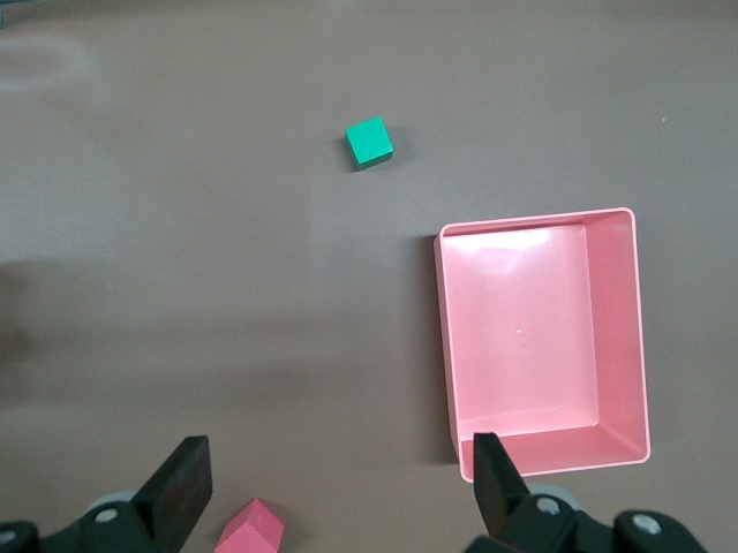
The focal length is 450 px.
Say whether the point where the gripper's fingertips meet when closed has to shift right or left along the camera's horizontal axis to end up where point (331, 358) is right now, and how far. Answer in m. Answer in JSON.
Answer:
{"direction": "left", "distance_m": 0.047}

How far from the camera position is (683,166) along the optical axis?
64.0cm

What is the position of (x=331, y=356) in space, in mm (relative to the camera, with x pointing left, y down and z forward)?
(58, 113, 643)

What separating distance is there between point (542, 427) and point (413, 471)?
0.202 meters

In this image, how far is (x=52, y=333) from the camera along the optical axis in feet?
2.067

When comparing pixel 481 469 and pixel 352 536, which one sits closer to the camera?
pixel 481 469

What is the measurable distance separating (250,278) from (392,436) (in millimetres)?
307

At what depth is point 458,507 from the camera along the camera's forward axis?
0.660 m

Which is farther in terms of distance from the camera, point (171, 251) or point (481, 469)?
point (171, 251)

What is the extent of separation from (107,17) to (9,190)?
276 millimetres

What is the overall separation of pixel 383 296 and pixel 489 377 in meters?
0.196

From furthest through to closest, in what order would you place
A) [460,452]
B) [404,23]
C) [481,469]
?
[404,23] > [460,452] > [481,469]

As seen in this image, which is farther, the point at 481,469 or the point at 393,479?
the point at 393,479

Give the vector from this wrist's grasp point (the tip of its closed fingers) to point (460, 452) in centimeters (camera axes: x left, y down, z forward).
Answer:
(-12.5, 16.5, 41.0)

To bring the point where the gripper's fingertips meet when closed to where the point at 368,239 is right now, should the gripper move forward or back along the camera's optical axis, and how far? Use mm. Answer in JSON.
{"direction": "forward", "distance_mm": 471}

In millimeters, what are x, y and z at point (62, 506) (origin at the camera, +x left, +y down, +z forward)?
(450, 333, 644)

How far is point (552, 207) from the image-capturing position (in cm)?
63.9

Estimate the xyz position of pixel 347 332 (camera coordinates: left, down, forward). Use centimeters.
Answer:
(3.5, 7.8, 64.1)

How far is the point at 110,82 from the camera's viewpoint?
61.3cm

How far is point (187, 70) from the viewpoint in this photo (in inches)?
24.21

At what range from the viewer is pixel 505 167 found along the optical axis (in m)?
0.634

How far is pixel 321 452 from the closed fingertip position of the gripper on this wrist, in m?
0.527

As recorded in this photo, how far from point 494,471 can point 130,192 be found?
25.47 inches

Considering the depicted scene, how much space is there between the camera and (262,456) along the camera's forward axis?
648mm

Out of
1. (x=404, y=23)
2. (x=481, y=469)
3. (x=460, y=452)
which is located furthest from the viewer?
(x=404, y=23)

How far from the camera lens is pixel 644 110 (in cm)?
63.4

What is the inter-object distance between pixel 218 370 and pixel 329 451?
0.199 meters
